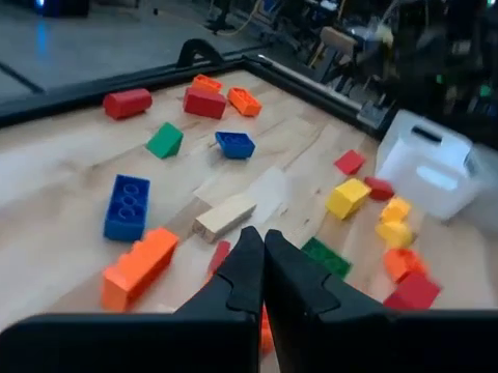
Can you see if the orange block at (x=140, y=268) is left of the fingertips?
yes
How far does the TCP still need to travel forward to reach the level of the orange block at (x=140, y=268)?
around 10 centimetres
